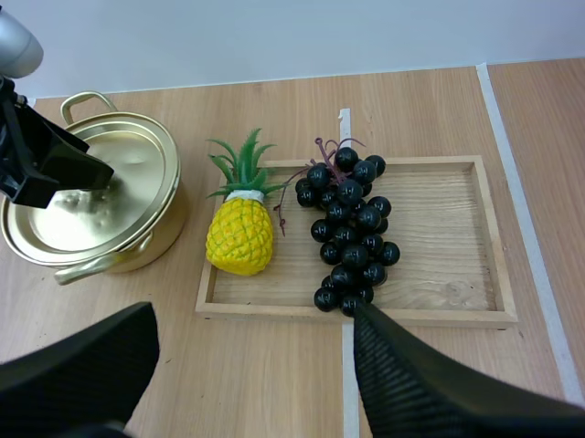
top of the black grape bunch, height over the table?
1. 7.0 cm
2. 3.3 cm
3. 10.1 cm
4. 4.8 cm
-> 1
